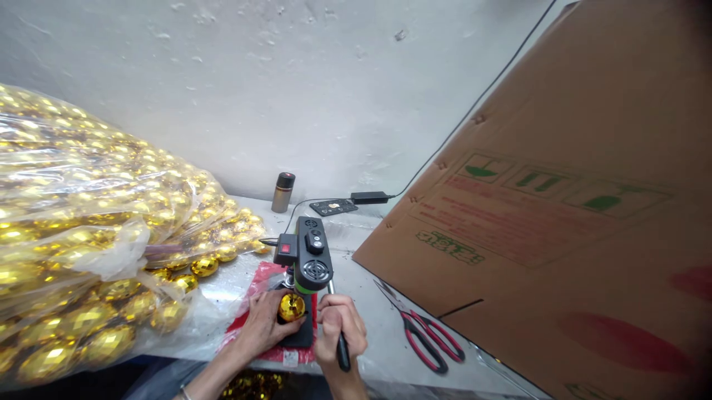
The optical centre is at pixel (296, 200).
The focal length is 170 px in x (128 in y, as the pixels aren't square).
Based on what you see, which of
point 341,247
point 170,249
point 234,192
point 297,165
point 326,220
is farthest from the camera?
point 234,192

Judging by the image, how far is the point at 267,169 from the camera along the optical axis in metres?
0.714

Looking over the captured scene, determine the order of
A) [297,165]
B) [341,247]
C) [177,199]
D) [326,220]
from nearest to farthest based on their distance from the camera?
[177,199] < [326,220] < [341,247] < [297,165]

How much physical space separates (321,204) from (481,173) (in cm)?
35.7

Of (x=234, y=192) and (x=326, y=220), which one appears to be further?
(x=234, y=192)

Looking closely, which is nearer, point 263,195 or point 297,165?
point 297,165

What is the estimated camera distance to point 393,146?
0.653 m

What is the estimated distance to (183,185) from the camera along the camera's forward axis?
0.466 meters

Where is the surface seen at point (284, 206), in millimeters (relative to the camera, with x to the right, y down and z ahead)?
(-49, 33, 685)

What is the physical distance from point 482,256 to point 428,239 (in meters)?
0.083

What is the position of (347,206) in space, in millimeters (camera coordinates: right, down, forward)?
(164, 29, 566)

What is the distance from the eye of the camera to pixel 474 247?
0.324 m

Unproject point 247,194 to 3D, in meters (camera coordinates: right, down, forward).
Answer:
(-0.231, -0.034, 0.824)

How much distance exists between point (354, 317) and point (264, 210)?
0.550m

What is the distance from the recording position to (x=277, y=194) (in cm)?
64.0

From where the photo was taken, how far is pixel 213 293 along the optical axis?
1.238ft

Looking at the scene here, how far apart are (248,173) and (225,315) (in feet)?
1.973

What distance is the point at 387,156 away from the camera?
68.2 centimetres

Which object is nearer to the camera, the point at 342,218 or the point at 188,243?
the point at 188,243

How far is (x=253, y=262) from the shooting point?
1.511 ft

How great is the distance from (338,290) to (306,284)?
277 mm

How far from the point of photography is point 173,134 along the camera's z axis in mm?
632

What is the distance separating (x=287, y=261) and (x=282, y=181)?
1.300 feet
